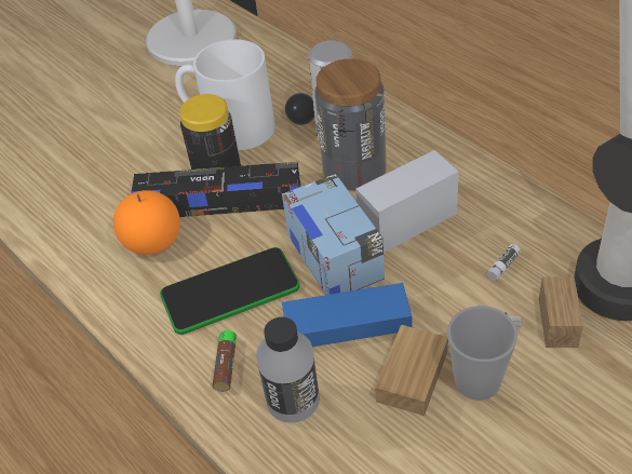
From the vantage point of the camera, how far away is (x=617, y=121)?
2.57 m

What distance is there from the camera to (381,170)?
3.530 ft

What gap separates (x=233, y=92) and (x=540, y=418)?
0.54 metres

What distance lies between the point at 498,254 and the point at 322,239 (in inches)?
8.29

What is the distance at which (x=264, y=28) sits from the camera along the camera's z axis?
134.5 cm

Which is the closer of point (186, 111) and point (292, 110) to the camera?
point (186, 111)

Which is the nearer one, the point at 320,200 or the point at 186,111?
the point at 320,200

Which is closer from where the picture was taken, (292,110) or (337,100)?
(337,100)

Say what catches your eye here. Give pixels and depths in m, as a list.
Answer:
- battery (503, 261): 0.966 m
- block (412, 369): 0.865 m
- cup (482, 342): 0.871 m
- box (334, 235): 0.936 m

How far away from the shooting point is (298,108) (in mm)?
1148

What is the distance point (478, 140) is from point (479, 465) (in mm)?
1842

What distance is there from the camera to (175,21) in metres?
1.35

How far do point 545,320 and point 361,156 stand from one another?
29.3cm

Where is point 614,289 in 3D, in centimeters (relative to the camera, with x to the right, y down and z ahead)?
(31.1, 5.5, 89.9)

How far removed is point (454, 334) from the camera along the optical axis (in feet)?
2.77

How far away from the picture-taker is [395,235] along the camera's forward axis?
3.284ft

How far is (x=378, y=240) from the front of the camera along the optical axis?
36.60 inches

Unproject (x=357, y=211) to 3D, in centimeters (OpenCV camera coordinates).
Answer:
(4.5, -2.8, 95.9)
